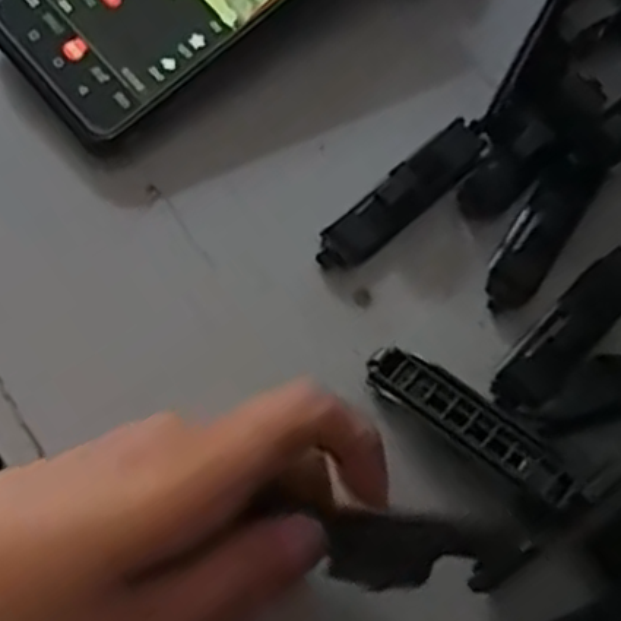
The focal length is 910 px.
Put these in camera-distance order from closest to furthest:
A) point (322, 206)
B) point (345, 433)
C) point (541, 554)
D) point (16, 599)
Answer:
point (16, 599), point (345, 433), point (541, 554), point (322, 206)

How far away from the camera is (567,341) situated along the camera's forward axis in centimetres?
33.0

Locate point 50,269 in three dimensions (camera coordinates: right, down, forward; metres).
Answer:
(-0.094, -0.015, 0.323)

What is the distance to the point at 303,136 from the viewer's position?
0.350 m

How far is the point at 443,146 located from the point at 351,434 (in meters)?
0.142

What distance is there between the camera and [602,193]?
13.91 inches

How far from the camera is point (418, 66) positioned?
0.368m

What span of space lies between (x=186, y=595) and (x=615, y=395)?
6.45 inches

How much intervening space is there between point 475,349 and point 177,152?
5.20 inches

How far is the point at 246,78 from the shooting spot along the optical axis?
13.60 inches

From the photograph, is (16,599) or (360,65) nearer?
(16,599)

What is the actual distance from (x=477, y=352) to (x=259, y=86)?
12.9 cm

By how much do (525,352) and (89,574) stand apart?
0.561 feet

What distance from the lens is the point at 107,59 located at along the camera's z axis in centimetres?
33.7

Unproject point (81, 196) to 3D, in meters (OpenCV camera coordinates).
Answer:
(-0.086, -0.042, 0.334)

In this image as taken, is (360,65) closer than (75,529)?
No

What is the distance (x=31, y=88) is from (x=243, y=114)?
0.083 metres

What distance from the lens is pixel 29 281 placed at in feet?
1.049

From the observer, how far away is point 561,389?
0.320 m

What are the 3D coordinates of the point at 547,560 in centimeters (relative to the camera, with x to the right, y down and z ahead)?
(7.5, 8.0, 30.7)

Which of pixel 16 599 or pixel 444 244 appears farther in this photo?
pixel 444 244

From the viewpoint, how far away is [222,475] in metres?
0.238

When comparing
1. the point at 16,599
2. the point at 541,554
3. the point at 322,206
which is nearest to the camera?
the point at 16,599
